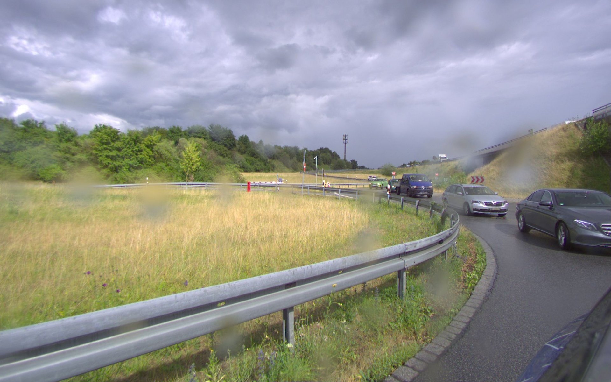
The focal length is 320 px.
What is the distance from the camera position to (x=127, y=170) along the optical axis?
158 ft

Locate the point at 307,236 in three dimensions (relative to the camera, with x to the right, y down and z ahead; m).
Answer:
(0.16, 1.23, 8.14)

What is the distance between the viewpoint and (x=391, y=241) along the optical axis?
344 inches

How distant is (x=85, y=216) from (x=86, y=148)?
39.5 metres

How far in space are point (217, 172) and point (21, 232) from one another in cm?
4435

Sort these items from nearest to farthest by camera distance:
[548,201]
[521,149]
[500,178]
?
[548,201] < [500,178] < [521,149]

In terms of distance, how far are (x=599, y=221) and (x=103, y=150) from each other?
54458 mm

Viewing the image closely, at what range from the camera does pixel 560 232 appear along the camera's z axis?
808 centimetres

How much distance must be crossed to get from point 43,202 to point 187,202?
9134 mm

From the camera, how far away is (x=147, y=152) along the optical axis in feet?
165

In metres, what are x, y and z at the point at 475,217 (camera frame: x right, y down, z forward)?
(7.91, 1.31, 14.35)

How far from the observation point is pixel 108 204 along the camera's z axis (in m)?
22.6

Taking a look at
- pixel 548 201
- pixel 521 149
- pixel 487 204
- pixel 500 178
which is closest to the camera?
pixel 548 201

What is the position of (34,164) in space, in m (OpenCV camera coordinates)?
(-37.87, -3.10, 44.77)

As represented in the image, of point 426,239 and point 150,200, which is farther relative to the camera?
point 150,200

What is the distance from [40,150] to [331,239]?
5525 cm

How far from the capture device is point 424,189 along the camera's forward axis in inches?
986

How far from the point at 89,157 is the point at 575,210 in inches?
2200

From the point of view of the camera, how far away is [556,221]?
837 cm

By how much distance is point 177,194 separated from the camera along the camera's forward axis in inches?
1092

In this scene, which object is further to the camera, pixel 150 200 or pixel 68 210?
pixel 150 200

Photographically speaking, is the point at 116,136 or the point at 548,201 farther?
the point at 116,136

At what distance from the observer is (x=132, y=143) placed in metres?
49.4
